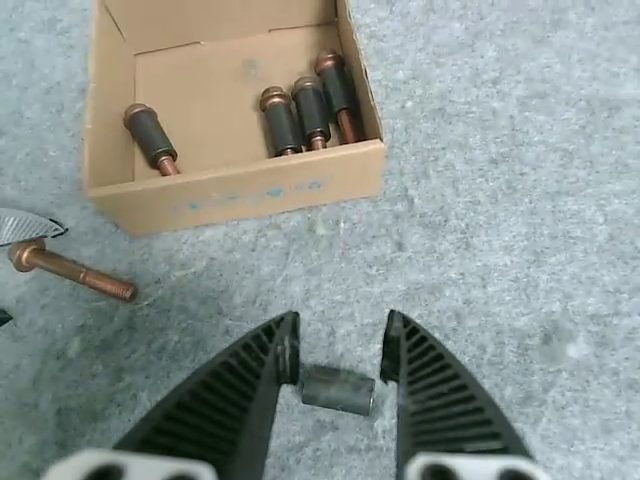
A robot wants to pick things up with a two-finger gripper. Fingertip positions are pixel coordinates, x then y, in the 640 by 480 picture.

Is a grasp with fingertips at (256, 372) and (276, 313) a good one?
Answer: No

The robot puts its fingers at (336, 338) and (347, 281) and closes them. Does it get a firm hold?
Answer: No

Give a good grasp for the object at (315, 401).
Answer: [[331, 435], [345, 349]]

